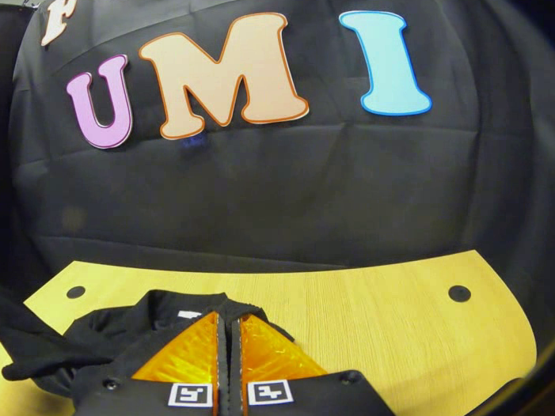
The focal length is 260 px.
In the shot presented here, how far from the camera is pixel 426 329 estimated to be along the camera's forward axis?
1.144 ft

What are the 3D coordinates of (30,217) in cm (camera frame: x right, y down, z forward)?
(-104.6, 2.9, 74.6)

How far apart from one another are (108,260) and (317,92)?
89.1cm

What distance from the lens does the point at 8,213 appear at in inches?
24.49

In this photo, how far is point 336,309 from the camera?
0.433m

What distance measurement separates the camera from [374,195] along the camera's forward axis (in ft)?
1.836

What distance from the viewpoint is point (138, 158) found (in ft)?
2.016

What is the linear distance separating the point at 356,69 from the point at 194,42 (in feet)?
1.186

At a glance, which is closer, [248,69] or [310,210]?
[248,69]

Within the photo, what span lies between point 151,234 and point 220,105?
463 mm

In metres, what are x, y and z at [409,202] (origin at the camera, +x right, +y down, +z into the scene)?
(0.309, -0.018, 0.552)

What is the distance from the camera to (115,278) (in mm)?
537

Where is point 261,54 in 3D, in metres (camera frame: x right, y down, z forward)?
(-0.013, -0.369, 0.469)

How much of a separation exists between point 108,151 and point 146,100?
8.41 inches

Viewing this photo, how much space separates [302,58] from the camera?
0.466 meters

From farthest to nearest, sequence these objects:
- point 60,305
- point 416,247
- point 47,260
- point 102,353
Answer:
point 47,260, point 416,247, point 60,305, point 102,353

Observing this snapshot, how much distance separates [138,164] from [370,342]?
70.1 cm

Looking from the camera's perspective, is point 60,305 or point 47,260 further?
point 47,260

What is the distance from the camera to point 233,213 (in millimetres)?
633

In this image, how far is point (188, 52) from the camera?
0.477 meters

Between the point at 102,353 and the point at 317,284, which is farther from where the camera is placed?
the point at 317,284

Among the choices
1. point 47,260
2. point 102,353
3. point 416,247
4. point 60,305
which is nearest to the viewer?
point 102,353

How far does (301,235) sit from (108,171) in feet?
1.904
